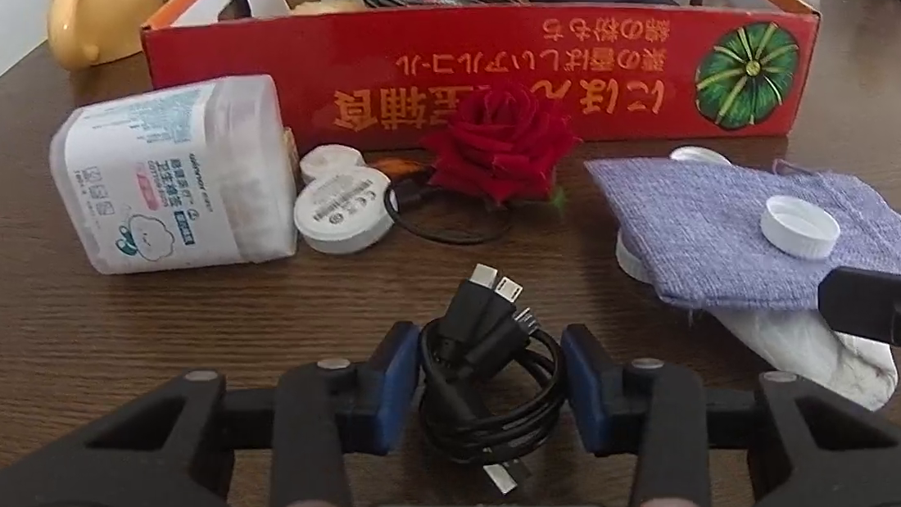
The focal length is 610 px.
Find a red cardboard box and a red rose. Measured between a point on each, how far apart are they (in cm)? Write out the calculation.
Red cardboard box: at (722, 67), depth: about 27.7 cm
Red rose: at (503, 141), depth: about 22.9 cm
Gap across the image: about 11.4 cm
Depth gap = 27.7 - 22.9 = 4.8 cm
Distance = sqrt(gap across the image^2 + depth gap^2) = sqrt(11.4^2 + 4.8^2) = 12.4 cm
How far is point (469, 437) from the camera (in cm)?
13.6
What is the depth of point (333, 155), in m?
0.263
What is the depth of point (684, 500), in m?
0.062
